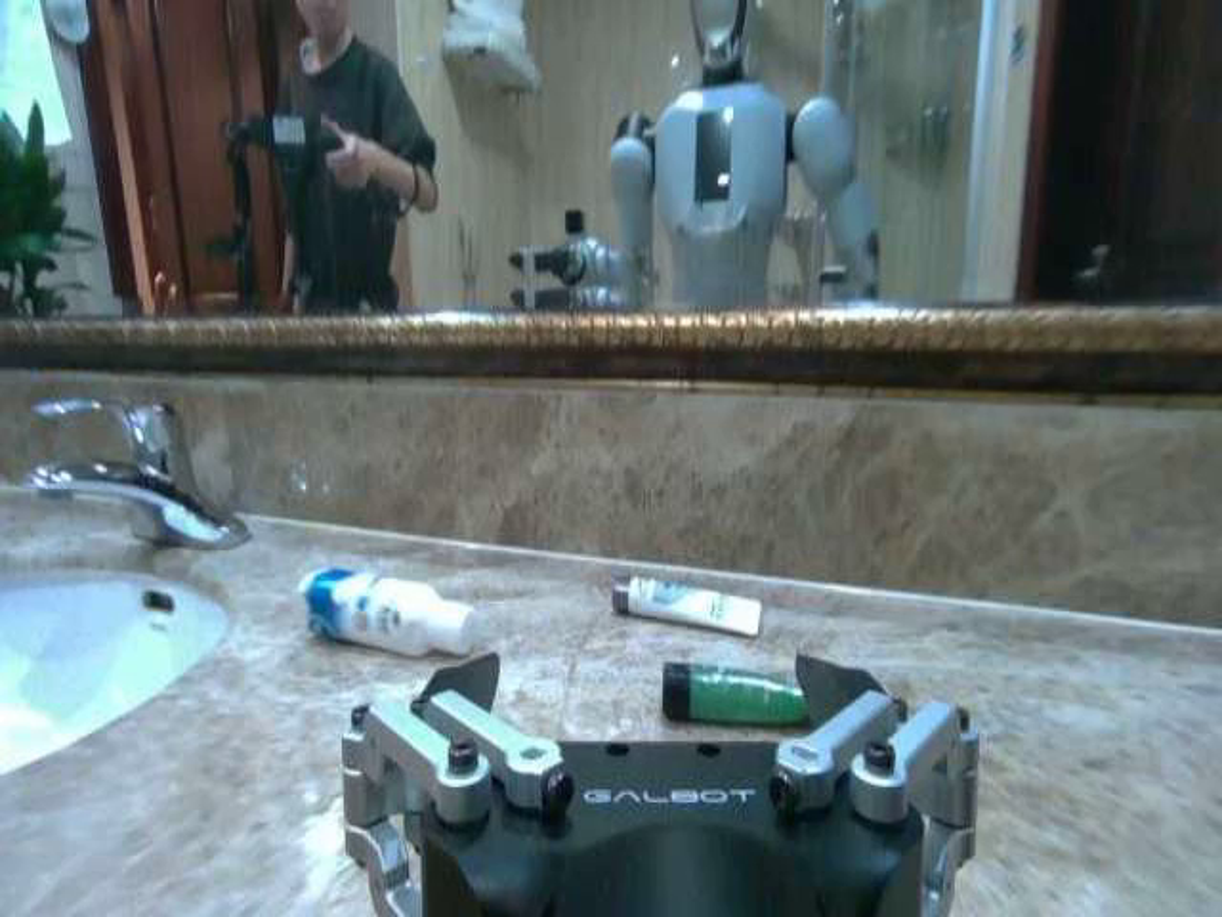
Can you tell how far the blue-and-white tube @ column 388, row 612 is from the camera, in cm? 45.4
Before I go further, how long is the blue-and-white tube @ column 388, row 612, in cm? 13.7
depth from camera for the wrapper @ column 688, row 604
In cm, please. 47.5
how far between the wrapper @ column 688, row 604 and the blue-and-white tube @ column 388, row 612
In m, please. 0.222
